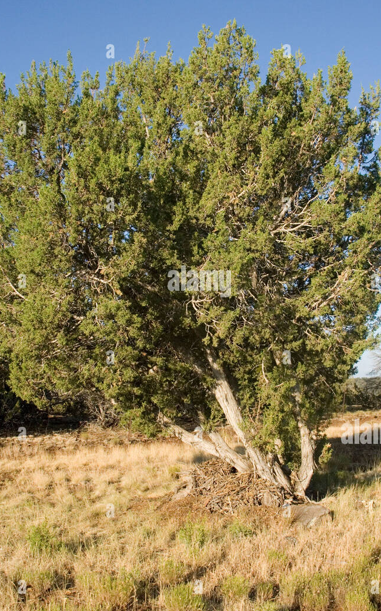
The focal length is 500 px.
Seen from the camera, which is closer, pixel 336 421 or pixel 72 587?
pixel 72 587

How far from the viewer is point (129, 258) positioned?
29.7ft

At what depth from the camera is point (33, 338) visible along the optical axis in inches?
363

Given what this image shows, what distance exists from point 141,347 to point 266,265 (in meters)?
3.35

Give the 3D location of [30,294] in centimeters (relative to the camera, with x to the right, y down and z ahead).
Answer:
(-294, -20, 921)

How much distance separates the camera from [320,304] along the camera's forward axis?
10863 millimetres

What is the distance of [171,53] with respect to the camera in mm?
13318

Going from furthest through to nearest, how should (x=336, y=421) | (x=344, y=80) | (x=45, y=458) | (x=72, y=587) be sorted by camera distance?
(x=336, y=421) → (x=45, y=458) → (x=344, y=80) → (x=72, y=587)

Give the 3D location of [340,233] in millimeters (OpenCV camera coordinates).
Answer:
(3275, -1570, 10757)

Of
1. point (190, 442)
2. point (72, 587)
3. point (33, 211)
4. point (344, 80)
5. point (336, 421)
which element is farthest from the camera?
point (336, 421)

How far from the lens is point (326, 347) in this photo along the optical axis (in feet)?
36.5

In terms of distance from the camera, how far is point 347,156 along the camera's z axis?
10.6 metres

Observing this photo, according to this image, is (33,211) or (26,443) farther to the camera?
(26,443)

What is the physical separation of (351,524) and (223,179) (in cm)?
754

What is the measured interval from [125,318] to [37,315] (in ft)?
5.16

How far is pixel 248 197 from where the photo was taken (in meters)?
11.0

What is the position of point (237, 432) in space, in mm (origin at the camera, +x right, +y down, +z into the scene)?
(1166, 3116, 12154)

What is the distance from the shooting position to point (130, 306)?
9962mm

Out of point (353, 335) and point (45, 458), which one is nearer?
point (353, 335)

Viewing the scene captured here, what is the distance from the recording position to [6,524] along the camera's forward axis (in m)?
11.1

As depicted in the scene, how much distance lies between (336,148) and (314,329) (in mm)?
4172

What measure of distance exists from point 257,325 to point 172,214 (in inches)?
117

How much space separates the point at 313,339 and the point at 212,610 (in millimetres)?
6051
